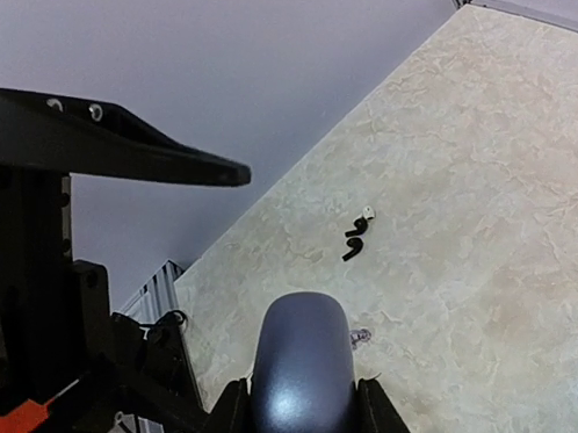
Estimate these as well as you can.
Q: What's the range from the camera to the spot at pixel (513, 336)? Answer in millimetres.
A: Close to 297 millimetres.
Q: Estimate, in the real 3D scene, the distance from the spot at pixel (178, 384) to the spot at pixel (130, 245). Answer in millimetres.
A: Around 264 millimetres.
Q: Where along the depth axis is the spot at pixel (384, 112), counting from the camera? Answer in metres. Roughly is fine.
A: I'd say 0.55 metres.
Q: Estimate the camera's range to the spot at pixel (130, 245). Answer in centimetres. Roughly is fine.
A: The camera is 66 centimetres from the spot at pixel (130, 245).
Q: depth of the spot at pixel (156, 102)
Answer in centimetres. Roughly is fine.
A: About 54 centimetres.
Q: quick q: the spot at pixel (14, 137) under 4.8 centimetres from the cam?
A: Nope.
